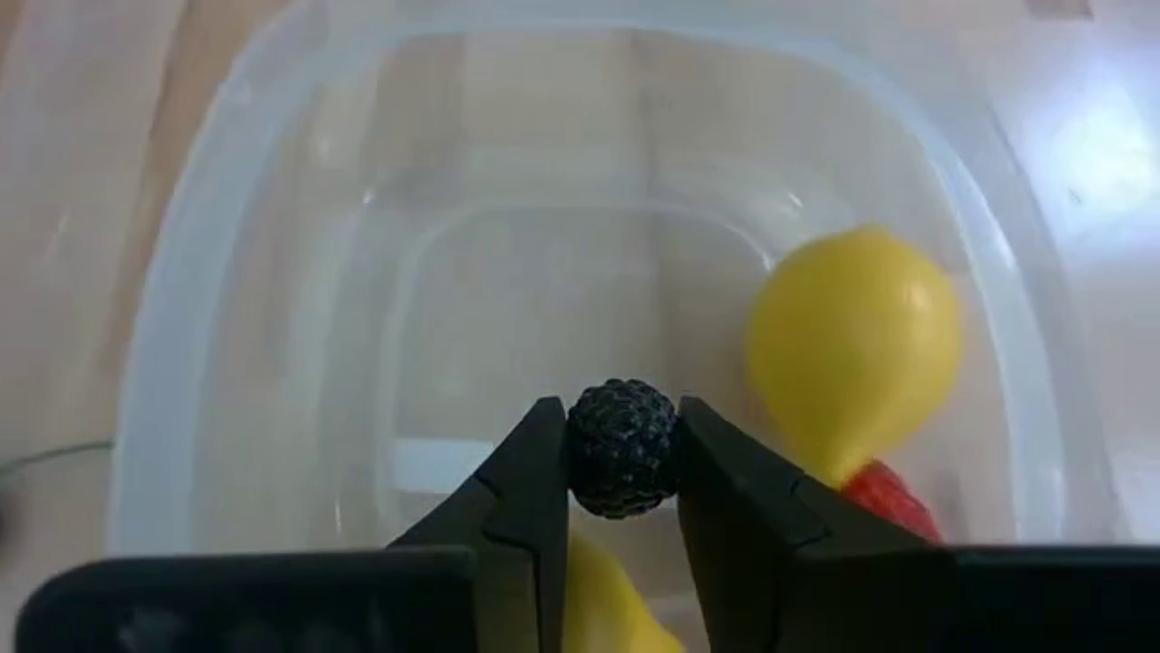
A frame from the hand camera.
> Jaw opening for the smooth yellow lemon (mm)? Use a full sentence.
The smooth yellow lemon is roughly 50 millimeters across.
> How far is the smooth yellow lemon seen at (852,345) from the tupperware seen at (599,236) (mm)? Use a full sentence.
The distance of the smooth yellow lemon from the tupperware is about 74 millimeters.
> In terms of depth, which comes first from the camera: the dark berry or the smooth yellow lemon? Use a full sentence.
Of the dark berry and the smooth yellow lemon, the shallower in depth is the dark berry.
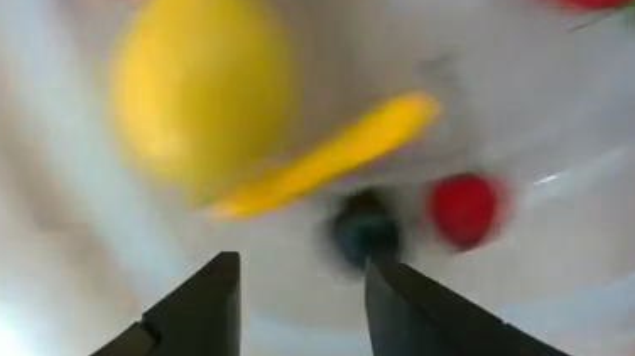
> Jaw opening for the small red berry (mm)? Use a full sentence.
The small red berry is roughly 25 millimeters across.
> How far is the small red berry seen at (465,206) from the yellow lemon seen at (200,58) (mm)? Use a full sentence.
The distance of the small red berry from the yellow lemon is about 98 millimeters.
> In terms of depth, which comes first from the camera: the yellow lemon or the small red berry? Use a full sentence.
Of the yellow lemon and the small red berry, the shallower in depth is the yellow lemon.
